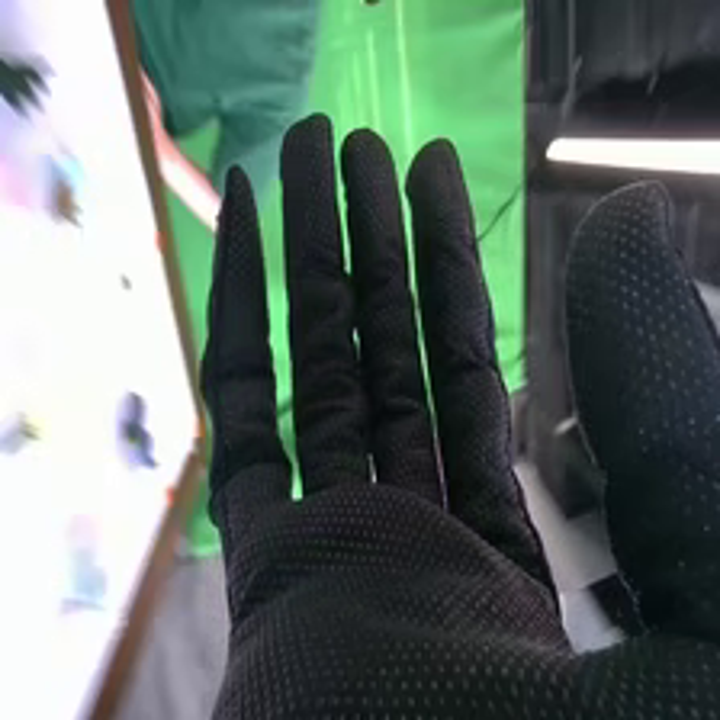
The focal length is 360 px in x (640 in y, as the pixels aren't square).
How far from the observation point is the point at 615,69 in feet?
8.001

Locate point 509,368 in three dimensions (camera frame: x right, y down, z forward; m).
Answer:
(0.650, 0.026, 1.616)

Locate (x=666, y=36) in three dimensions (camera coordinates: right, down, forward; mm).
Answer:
(1760, -1047, 2091)

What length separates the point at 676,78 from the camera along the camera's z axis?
2.093 meters

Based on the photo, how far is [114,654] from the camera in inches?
9.95

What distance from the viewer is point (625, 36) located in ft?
7.628

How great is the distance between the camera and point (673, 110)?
2.152 m

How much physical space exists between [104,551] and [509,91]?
1607mm

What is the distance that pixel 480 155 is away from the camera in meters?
1.490

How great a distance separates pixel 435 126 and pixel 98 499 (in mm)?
1415

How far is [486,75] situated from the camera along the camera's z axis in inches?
57.25

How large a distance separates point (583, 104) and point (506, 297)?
186.0 cm

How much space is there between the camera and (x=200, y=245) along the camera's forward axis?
119.0 cm

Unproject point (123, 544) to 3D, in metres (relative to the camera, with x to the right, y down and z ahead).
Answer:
(-0.184, 0.081, 0.277)

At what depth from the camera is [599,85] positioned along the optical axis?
258.9cm
